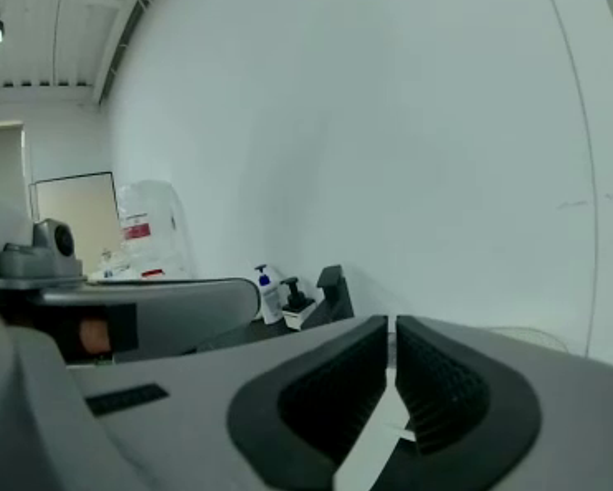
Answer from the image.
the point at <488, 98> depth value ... 0.270m
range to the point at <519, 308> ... 0.346m
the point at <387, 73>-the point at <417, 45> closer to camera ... the point at <417, 45>
